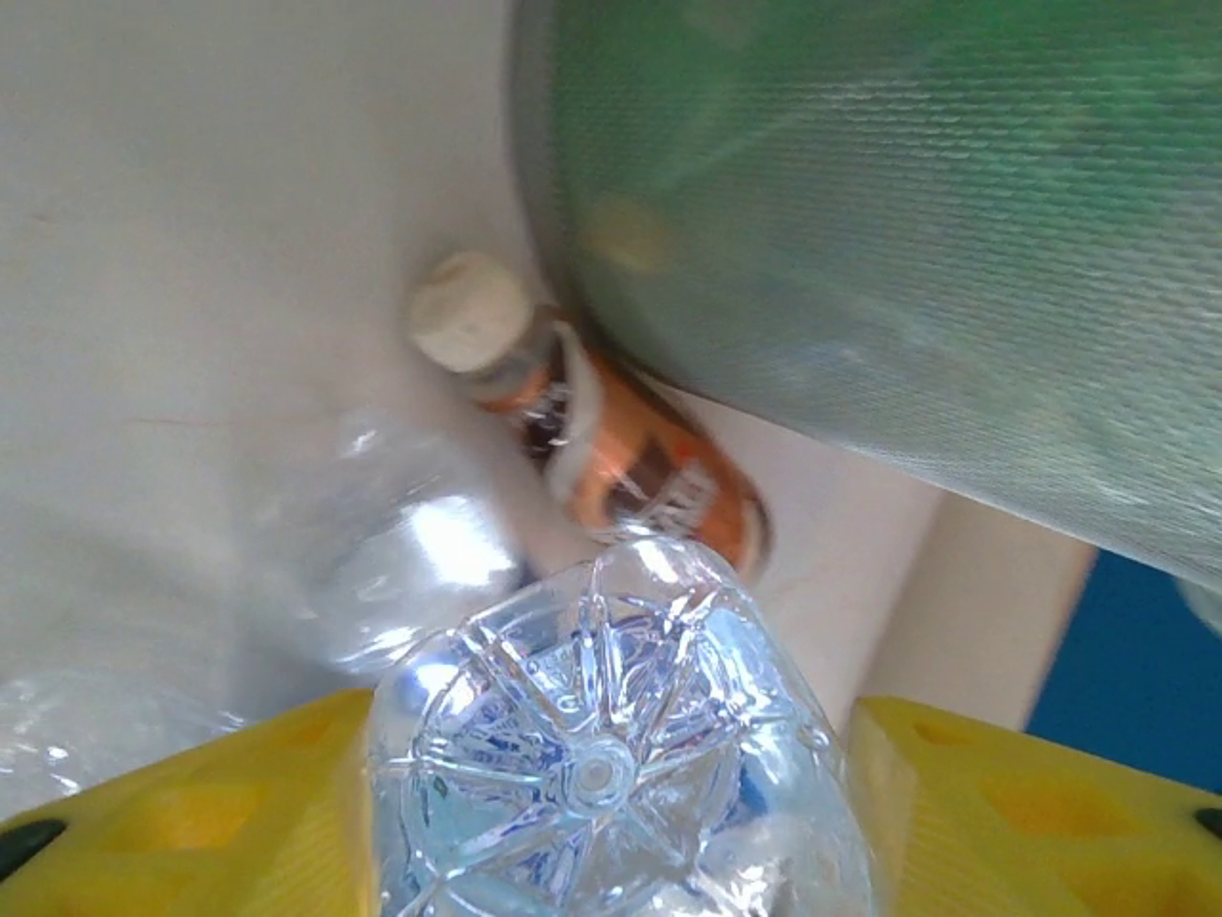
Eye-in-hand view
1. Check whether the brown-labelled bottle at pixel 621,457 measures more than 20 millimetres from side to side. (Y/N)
Y.
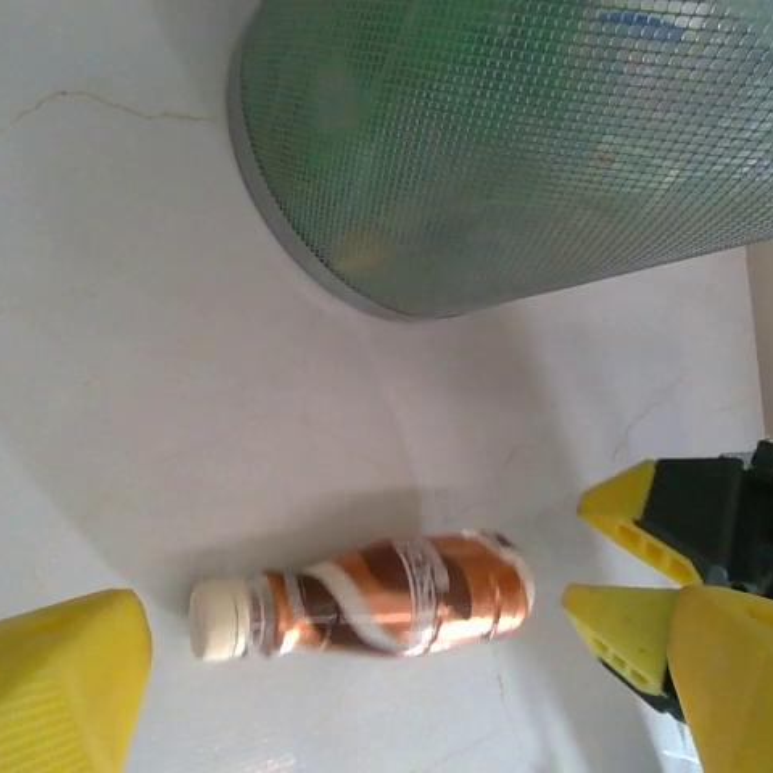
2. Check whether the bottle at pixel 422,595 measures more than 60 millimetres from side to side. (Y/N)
N.
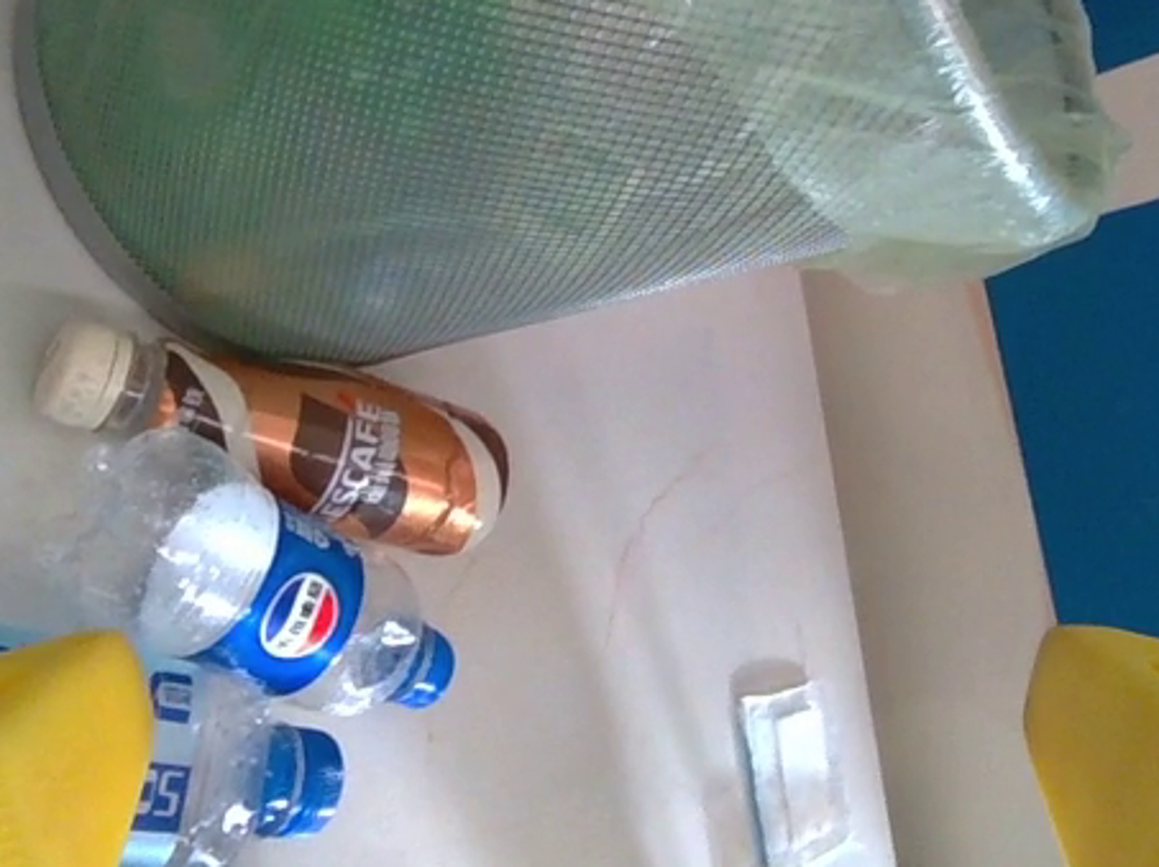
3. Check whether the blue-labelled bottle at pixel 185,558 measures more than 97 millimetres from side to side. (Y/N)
N.
